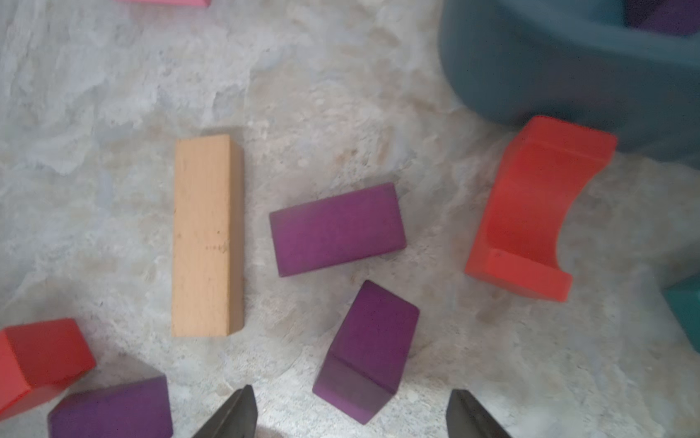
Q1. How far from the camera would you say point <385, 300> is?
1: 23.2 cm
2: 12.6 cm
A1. 2: 12.6 cm

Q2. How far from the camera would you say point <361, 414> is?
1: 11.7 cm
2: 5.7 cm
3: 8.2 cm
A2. 1: 11.7 cm

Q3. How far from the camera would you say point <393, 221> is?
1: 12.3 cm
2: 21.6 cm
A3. 1: 12.3 cm

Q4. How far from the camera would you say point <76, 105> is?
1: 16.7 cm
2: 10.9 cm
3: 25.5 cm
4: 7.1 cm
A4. 1: 16.7 cm

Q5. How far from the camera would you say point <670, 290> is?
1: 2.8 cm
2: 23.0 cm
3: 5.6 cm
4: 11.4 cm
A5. 4: 11.4 cm

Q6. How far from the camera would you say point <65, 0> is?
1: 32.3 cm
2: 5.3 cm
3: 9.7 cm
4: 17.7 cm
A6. 4: 17.7 cm

